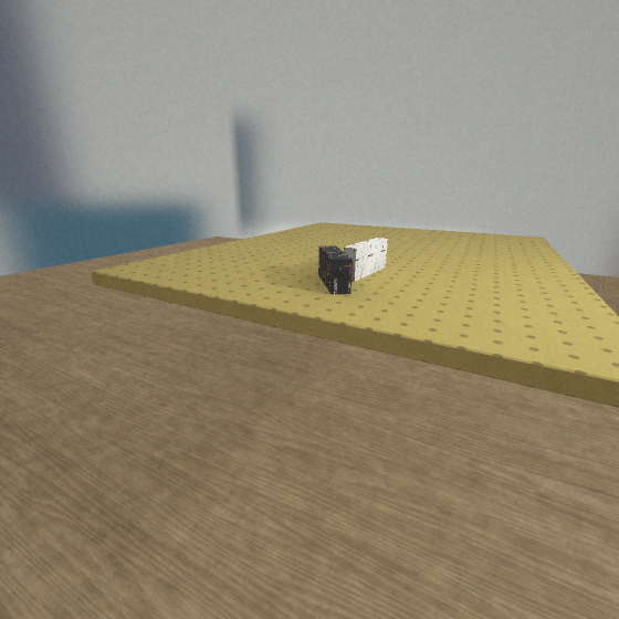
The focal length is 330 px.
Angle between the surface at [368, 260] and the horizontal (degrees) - 90 degrees
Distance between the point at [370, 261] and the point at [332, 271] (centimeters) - 15.8 centimetres
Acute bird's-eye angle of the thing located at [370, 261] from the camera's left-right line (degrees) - 54 degrees
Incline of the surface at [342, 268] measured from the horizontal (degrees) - 90 degrees
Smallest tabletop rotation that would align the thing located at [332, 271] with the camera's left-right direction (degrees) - 82 degrees
